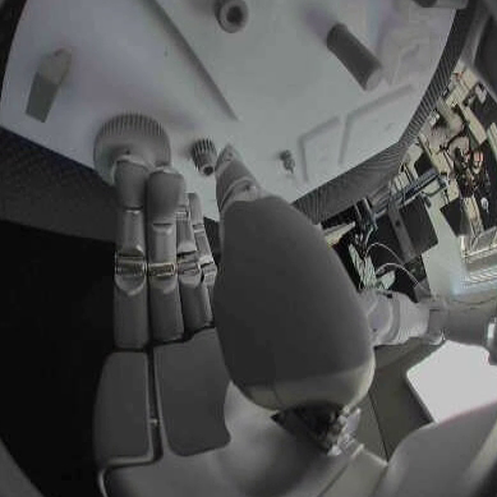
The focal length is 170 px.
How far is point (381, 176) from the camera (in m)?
0.428
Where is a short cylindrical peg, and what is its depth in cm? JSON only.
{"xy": [353, 54], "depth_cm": 6.1}
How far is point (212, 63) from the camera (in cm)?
7.6
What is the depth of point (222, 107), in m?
0.117
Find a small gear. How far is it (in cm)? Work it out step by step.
Location: (203, 151)
Edges: (193, 162), (216, 151)
Span in pixels = √((216 - 193)² + (162 - 151)²) = 25 px
True span ≈ 2.1 cm
Distance from the camera = focal length × true span / span in pixels = 170 × 2.1 / 25 = 14.3 cm
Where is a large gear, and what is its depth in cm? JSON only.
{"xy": [133, 142], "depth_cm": 9.7}
